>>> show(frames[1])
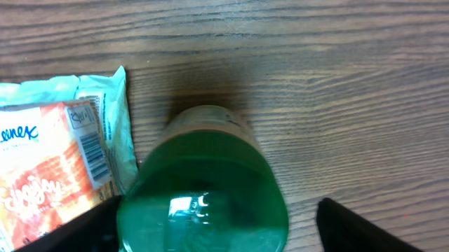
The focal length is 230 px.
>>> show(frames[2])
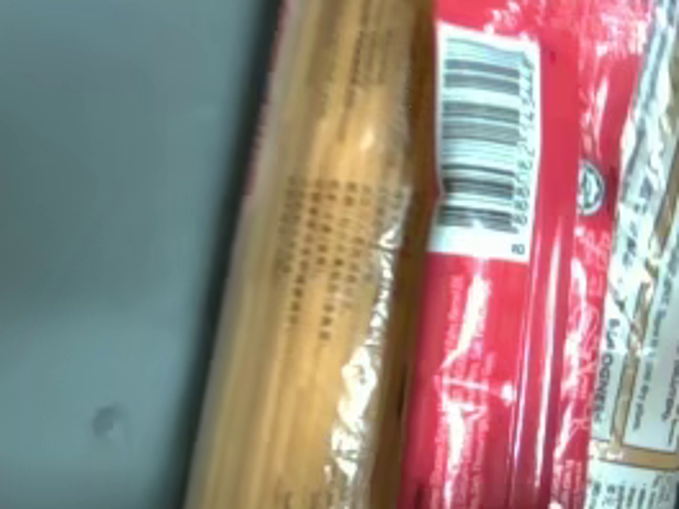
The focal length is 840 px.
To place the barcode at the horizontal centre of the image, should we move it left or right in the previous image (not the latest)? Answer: right
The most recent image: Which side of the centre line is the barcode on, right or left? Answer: right
